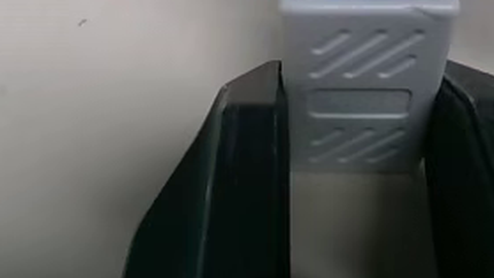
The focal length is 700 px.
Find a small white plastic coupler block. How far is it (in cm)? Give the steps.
Location: (363, 57)
Opposite edges: (284, 40), (448, 40)
Apparent size = 448 - 284 = 164 px
Physical size ≈ 1.9 cm
Depth = focal length · physical size / apparent size = 700 · 1.9 / 164 = 8.1 cm
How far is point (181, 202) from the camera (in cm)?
6.9
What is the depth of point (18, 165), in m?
0.099
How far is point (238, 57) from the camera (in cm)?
10.8
